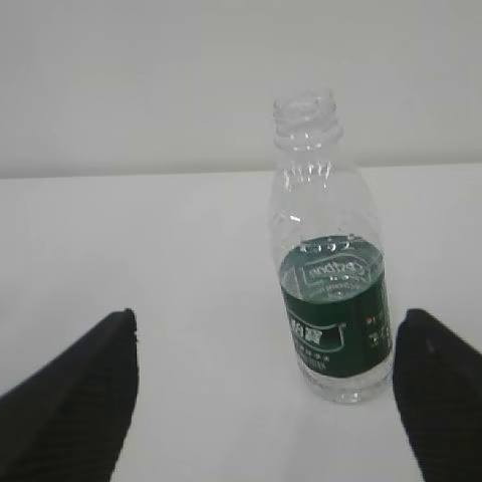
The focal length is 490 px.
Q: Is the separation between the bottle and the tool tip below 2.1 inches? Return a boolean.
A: False
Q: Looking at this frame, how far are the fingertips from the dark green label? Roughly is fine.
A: 5 inches.
